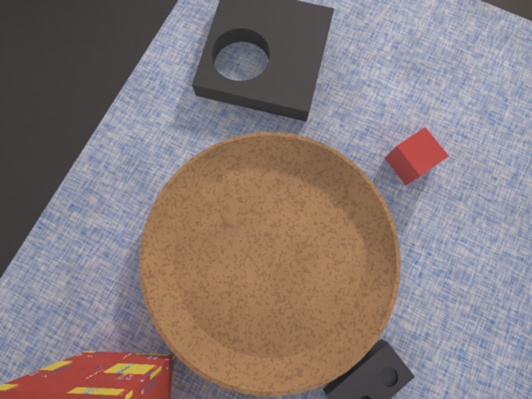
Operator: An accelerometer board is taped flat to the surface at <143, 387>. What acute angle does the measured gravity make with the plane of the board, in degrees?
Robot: 0
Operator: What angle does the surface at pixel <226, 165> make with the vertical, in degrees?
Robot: 59
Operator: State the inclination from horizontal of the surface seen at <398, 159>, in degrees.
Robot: 90
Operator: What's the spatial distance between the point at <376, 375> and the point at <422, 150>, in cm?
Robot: 17.8
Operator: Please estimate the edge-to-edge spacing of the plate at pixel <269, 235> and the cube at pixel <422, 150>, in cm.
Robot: 3.0
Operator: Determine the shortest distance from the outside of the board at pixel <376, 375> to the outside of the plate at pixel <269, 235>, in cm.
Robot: 0.6
